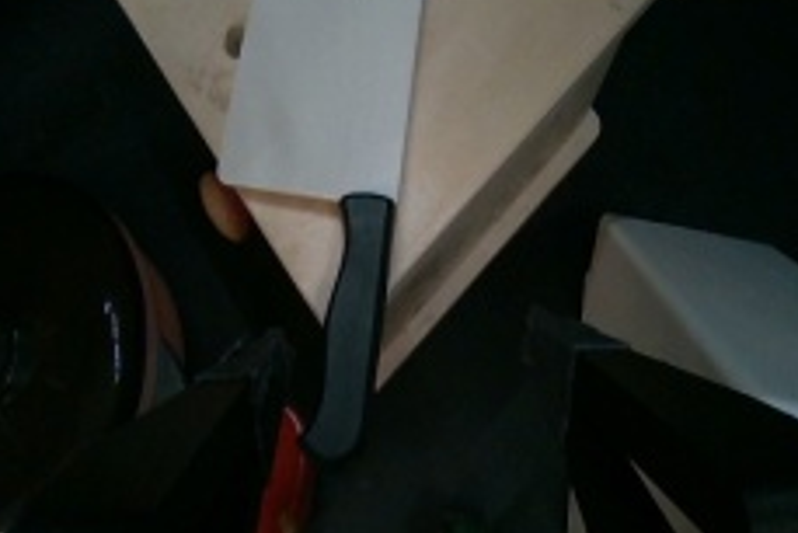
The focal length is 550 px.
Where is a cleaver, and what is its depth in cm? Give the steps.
Position in the image: (346, 102)
Opposite edges: (226, 128), (403, 150)
Apparent span = sqrt((403 - 226)**2 + (150 - 128)**2) = 178 px
Physical span ~ 5.0 cm
Depth = focal length * physical span / apparent span = 550 * 5.0 / 178 = 15.4 cm
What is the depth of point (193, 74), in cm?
16.1
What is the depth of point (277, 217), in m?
0.15
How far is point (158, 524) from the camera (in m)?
0.07
